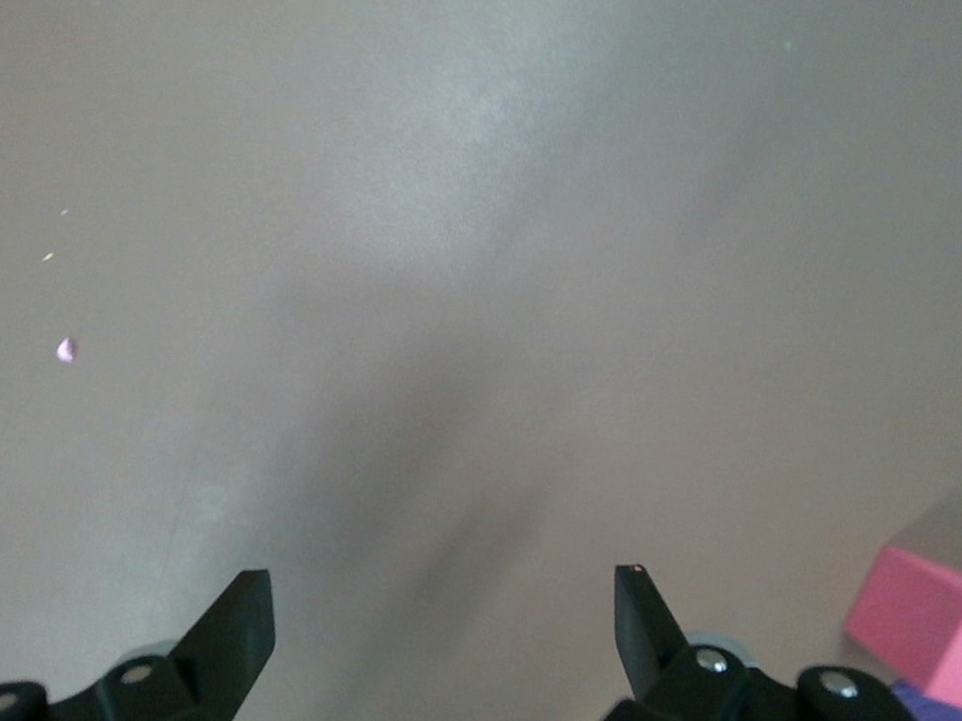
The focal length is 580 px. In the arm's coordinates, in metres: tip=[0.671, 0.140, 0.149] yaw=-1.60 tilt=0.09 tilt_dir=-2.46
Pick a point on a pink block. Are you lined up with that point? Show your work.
Pink block: at (907, 612)
Where the gripper would land: (444, 420)
Gap right in the image: about 0.264 m
Gap up in the image: about -0.115 m
Image right, in the arm's axes = (cos(yaw), sin(yaw)) = (cos(-1.60), sin(-1.60)) = (-0.029, -1.000)
Image up, in the arm's axes = (-sin(yaw), cos(yaw)) = (1.000, -0.029)
Move = gap right * image right + gap up * image up = 0.264 * (-0.029, -1.000) + (-0.115) * (1.000, -0.029) = (-0.123, -0.261) m
New position = tip + move = (0.671, 0.140) + (-0.123, -0.261) = (0.548, -0.121) m
Length of the move = sqrt((-0.123)^2 + (-0.261)^2) = 0.289 m
Lined up (within 0.02 m)? 0.289 >= 0.02, so no
